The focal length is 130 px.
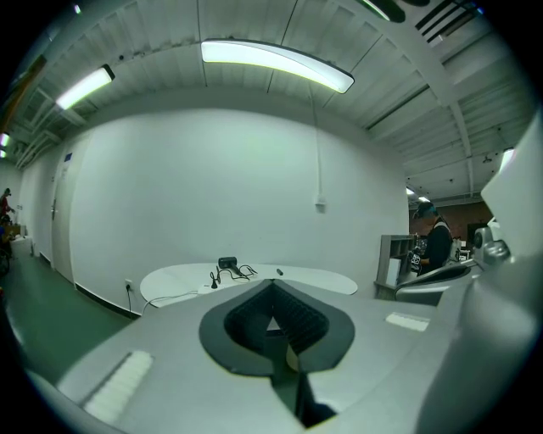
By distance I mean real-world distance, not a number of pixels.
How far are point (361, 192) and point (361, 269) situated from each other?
0.828m

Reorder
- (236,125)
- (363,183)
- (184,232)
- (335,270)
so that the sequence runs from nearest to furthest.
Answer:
(184,232)
(236,125)
(335,270)
(363,183)

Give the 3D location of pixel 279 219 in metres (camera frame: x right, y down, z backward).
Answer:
(0.068, 0.026, -0.984)

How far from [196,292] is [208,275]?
201 millimetres

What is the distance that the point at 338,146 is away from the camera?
1.157 m

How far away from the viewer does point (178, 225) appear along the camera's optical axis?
2.705ft

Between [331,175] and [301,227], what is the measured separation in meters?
0.578

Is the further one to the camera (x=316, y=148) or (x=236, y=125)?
(x=316, y=148)

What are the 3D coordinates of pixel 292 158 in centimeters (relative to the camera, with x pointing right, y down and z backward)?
(18.4, -49.5, -103.1)

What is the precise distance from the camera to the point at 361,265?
114.8cm

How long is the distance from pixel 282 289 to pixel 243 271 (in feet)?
2.446

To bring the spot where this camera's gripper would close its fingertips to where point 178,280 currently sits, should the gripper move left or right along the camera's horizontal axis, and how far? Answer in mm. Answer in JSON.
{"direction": "left", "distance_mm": 459}

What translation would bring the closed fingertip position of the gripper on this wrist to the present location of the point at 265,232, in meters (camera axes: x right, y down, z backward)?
(-0.051, 0.069, -0.847)

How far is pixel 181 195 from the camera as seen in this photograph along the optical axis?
838 mm

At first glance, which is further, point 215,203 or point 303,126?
point 303,126

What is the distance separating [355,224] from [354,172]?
1.802 feet

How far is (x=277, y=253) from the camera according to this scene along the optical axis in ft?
3.173

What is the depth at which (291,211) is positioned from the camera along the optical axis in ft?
3.303

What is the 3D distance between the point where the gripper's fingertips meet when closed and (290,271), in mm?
826

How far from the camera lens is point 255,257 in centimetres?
93.3

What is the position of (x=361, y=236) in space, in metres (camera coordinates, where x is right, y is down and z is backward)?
(0.933, 0.202, -1.155)

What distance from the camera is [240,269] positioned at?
790 millimetres

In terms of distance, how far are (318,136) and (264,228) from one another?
3.441ft

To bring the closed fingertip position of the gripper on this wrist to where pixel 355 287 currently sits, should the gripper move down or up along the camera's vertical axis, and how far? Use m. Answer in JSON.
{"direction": "down", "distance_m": 0.332}

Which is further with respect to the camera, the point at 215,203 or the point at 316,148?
the point at 316,148

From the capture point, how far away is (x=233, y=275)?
0.690 meters

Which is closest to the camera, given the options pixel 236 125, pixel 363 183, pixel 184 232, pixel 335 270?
pixel 184 232
